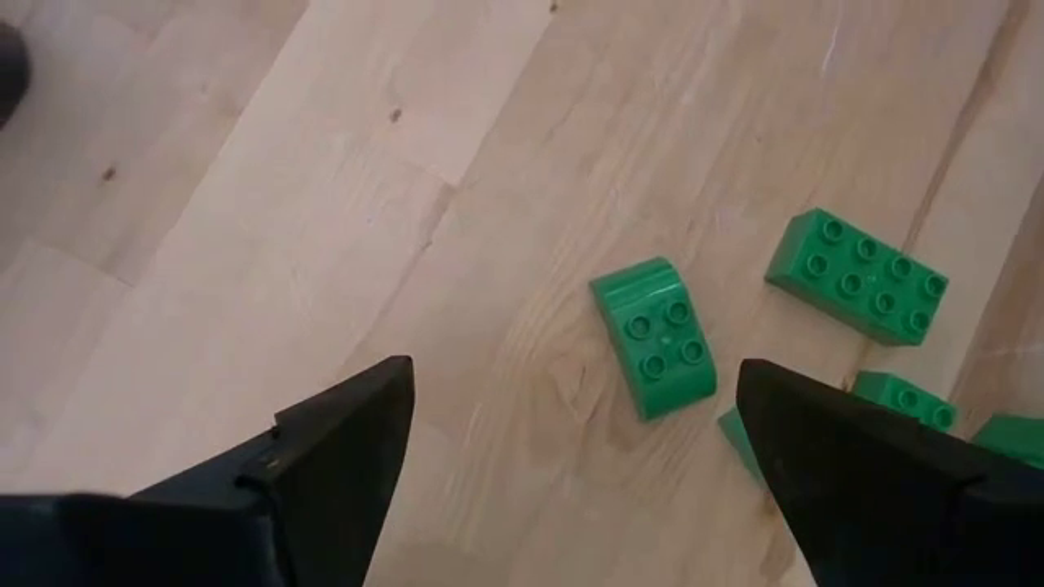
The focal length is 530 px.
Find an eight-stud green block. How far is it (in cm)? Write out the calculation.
Location: (857, 279)
Edge pixels: (782, 238), (931, 319)
Span in pixels = √((931 - 782)² + (319 - 238)²) = 170 px
Real span ≈ 6.6 cm
Depth = focal length × real span / span in pixels = 530 × 6.6 / 170 = 20.6 cm
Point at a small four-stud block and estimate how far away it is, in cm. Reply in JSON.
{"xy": [654, 336], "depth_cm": 20.7}
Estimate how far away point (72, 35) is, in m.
0.218
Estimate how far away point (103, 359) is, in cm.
20.8
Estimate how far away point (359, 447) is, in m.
0.085
